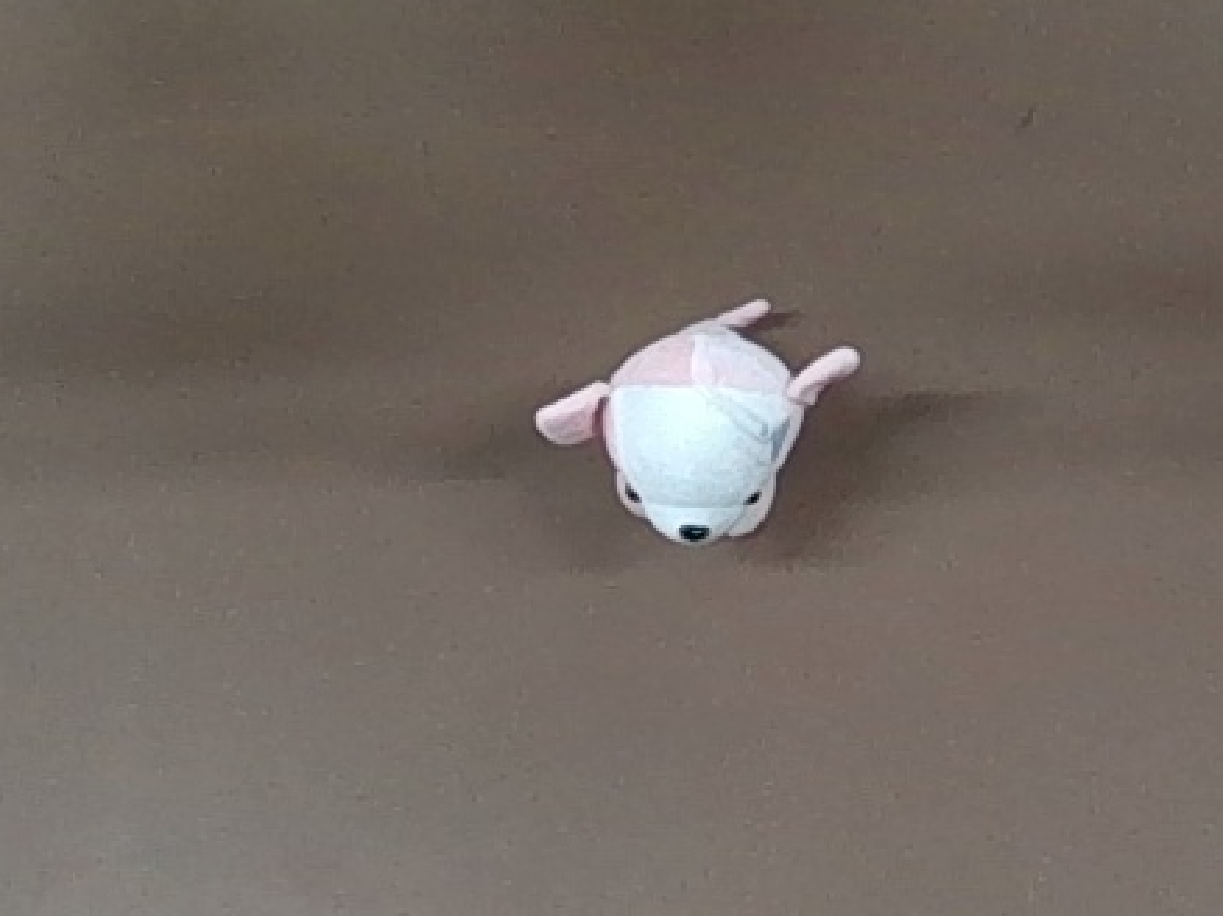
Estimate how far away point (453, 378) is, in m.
1.139
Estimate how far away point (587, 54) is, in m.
1.213
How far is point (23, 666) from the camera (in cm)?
108.3
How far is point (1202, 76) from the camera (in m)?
1.205
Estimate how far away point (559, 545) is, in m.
1.102
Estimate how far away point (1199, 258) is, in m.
1.155
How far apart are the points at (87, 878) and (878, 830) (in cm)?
44.6
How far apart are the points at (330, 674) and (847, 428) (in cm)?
33.8
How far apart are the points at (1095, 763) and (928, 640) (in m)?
0.118
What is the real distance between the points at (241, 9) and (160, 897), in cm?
57.4
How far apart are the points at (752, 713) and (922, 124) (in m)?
0.393
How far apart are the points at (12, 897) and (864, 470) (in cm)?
54.1
